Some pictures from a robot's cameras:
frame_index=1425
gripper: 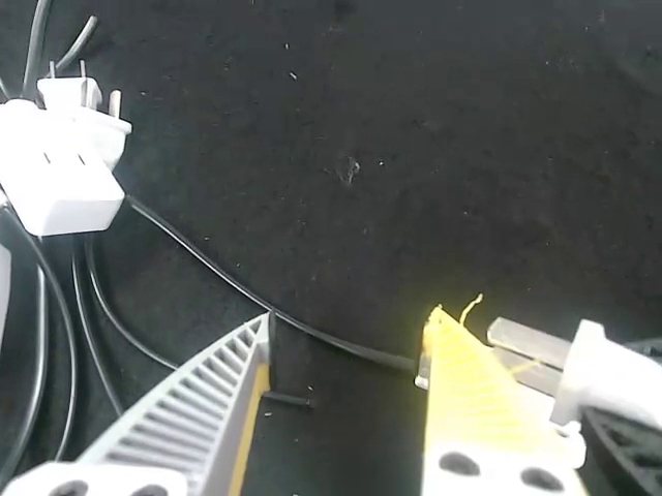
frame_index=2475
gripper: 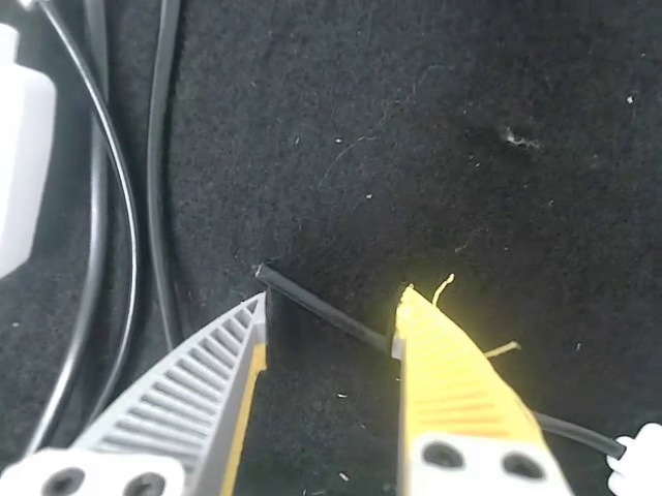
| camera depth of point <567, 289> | 6 inches |
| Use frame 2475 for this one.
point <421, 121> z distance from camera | 5 inches |
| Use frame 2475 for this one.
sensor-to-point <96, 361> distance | 5 inches |
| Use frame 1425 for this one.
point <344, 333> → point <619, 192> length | 6 inches |
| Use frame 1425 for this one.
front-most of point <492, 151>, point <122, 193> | point <122, 193> |
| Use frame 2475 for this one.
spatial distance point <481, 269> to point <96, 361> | 5 inches |
